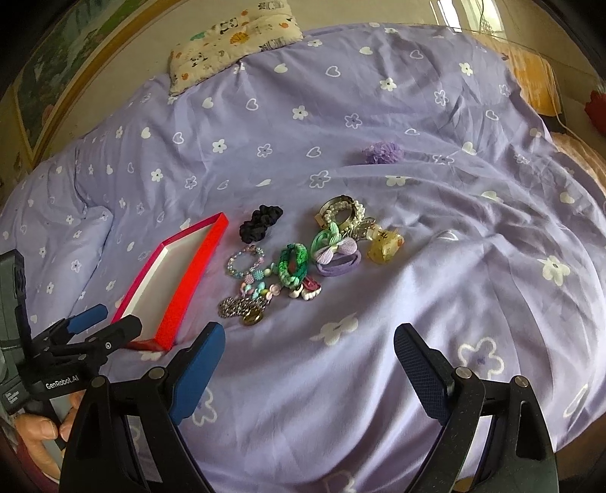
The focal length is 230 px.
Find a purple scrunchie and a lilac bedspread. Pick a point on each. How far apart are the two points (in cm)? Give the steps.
Purple scrunchie: pixel (341, 264), depth: about 24.5 cm
Lilac bedspread: pixel (310, 403), depth: about 14.9 cm
Offset across the image: about 10.6 cm
Depth offset = 24.5 - 14.9 = 9.6 cm
Distance = sqrt(offset across the image^2 + depth offset^2) = sqrt(10.6^2 + 9.6^2) = 14.3 cm
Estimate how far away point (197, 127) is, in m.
0.548
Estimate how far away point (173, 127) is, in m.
0.525
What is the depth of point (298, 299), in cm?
23.8
